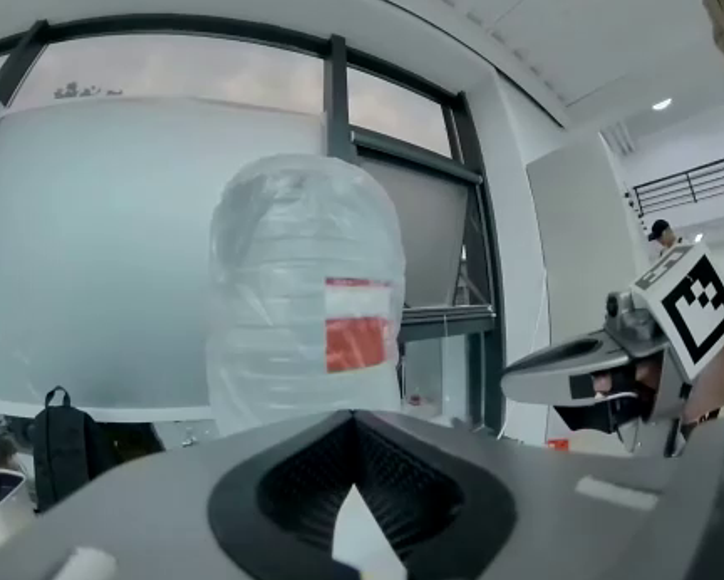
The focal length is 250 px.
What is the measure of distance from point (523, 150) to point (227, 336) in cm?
163.3

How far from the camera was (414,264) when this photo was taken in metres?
1.272

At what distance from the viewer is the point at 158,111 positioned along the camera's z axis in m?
0.702

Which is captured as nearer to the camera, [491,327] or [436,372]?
[491,327]

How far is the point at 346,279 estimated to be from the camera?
0.262 metres

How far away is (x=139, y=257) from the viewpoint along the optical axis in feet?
2.198

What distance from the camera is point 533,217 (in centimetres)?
112.2

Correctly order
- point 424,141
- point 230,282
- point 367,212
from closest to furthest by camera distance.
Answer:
point 230,282 → point 367,212 → point 424,141

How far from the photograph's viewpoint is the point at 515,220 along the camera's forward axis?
121.8cm

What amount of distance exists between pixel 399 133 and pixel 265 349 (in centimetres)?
146.4

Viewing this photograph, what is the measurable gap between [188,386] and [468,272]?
58.01 inches

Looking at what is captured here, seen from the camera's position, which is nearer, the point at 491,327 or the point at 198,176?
the point at 198,176

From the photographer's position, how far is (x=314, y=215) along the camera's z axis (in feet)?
0.814

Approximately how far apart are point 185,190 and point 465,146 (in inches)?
63.19

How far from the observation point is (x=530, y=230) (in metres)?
1.146

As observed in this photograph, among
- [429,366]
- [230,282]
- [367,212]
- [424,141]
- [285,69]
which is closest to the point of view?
[230,282]

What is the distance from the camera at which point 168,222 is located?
71.9 cm

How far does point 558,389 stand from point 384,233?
9.58 inches

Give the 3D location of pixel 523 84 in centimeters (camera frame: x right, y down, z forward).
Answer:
(122.6, -154.1, 140.1)

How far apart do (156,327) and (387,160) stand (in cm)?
118.1

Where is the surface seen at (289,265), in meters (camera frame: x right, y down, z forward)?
(-0.072, -0.024, 0.244)

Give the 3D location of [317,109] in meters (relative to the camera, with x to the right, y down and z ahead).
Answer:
(-0.202, -0.841, 1.019)

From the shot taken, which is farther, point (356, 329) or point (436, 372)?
point (436, 372)
